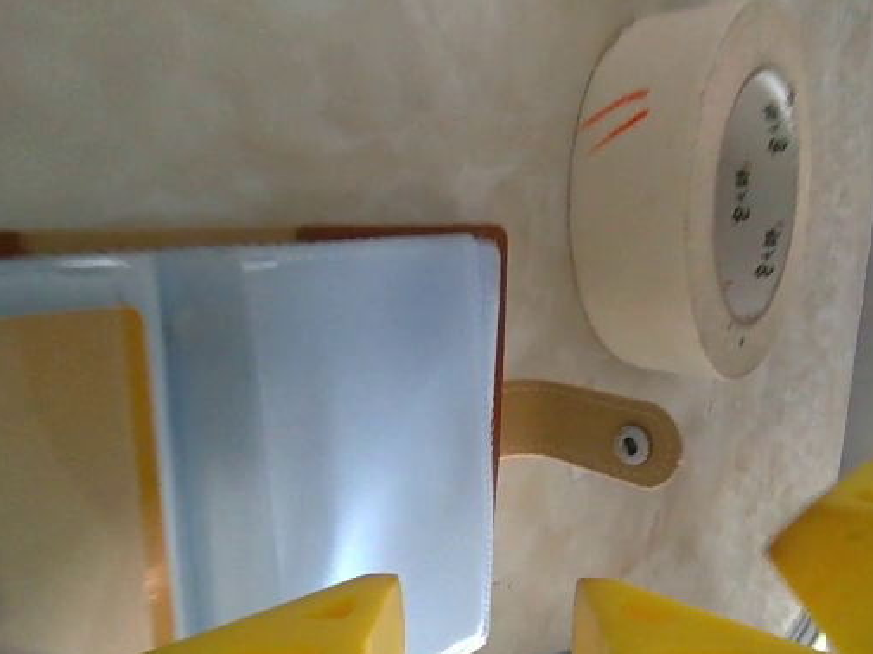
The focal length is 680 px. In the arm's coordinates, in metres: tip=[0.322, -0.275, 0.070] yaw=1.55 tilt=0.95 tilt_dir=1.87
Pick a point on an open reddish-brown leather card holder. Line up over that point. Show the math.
Open reddish-brown leather card holder: at (322, 409)
Going straight down, the gripper lands at: (282, 523)
Offset right in the image: about 0.010 m
Offset up in the image: about 0.019 m
Image right, in the arm's axes = (cos(yaw), sin(yaw)) = (cos(1.55), sin(1.55)) = (0.021, 1.000)
Image up, in the arm's axes = (-sin(yaw), cos(yaw)) = (-1.000, 0.021)
Move = offset right * image right + offset up * image up = 0.010 * (0.021, 1.000) + 0.019 * (-1.000, 0.021) = (-0.019, 0.010) m
Goal = tip + move = (0.322, -0.275) + (-0.019, 0.010) = (0.303, -0.265) m
Distance to move = sqrt((-0.019)^2 + 0.010^2) = 0.021 m
Lined up already (within 0.02 m)? 0.021 >= 0.02, so no
